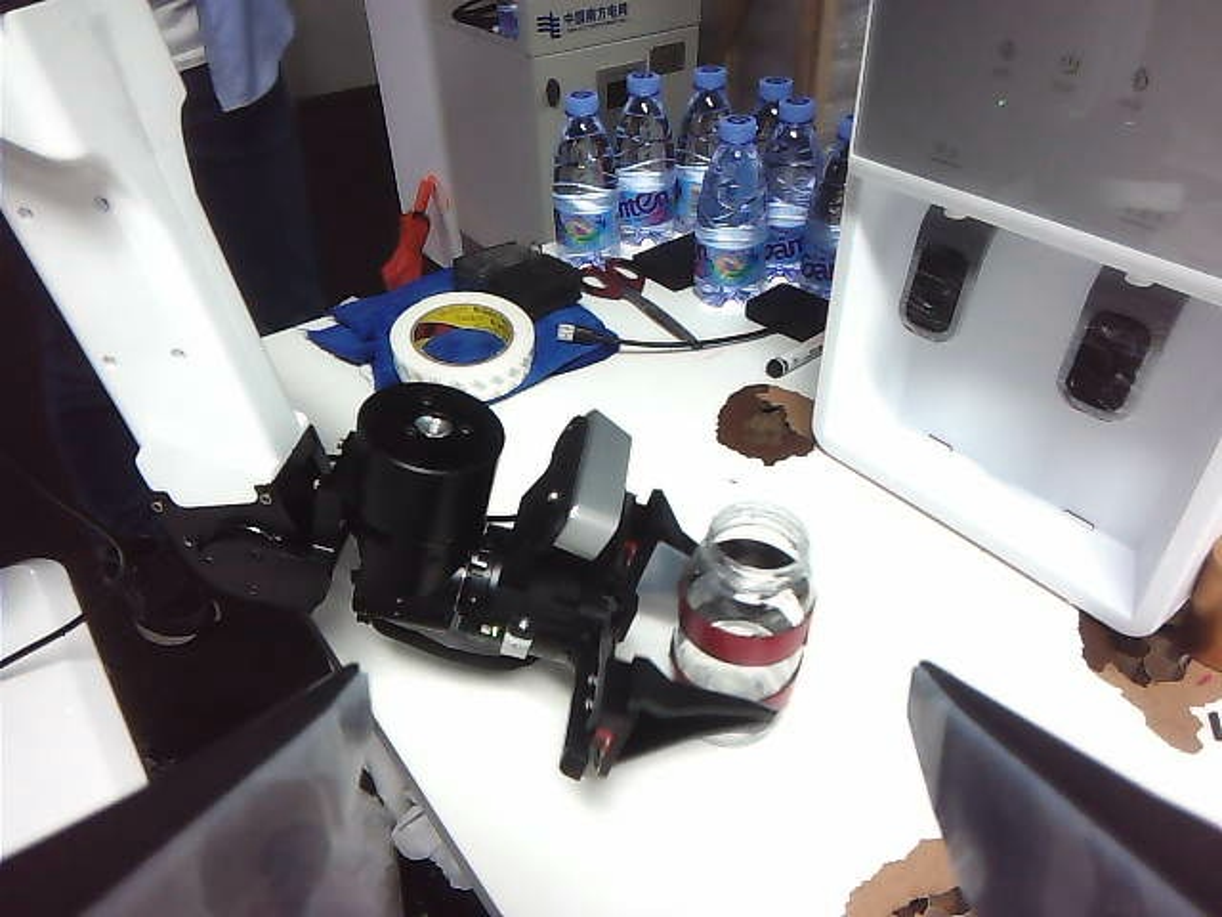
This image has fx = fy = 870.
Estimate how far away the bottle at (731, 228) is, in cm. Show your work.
True size ≈ 16.6 cm
Edges: (731, 115), (731, 302)
Size in the image = 302 − 115 = 187 px
Depth = focal length × true size ÷ size in the image = 870 × 16.6 ÷ 187 = 77.2 cm
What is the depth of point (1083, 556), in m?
0.543
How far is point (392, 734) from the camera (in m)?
0.469
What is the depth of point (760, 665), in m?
0.409
